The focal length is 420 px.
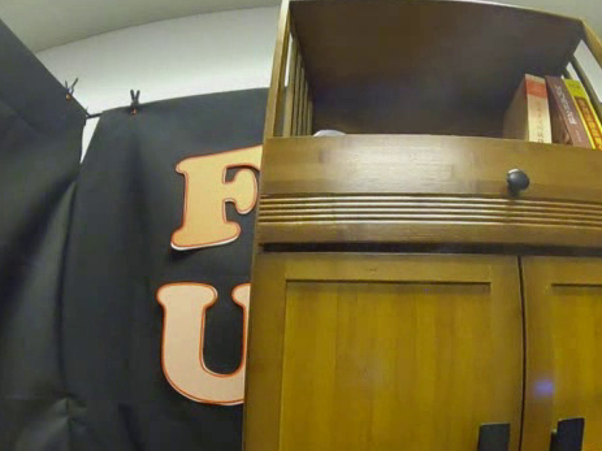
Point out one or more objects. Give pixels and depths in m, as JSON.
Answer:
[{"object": "shoe cabinet", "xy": [451, 442], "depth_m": 0.327}]

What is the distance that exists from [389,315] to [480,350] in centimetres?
10.1

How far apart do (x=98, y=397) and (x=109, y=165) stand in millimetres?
741

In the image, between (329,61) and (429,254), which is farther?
(329,61)

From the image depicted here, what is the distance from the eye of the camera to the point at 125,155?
115.6 cm

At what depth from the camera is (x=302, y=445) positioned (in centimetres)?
34.3

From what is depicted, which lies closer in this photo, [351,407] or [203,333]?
[351,407]

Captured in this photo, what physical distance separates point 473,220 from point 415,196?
69 mm

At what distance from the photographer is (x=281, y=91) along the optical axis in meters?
0.589

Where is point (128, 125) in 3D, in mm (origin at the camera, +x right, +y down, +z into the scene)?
(-535, -376, 1204)

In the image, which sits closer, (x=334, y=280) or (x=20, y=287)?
(x=334, y=280)

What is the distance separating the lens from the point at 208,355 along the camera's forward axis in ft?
3.092

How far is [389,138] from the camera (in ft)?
1.575

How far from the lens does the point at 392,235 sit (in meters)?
0.419

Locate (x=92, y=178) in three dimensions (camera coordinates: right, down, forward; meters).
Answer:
(-0.606, -0.177, 1.116)

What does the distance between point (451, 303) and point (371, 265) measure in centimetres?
9.3

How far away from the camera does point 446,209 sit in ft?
1.398

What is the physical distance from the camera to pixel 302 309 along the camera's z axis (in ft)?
1.316
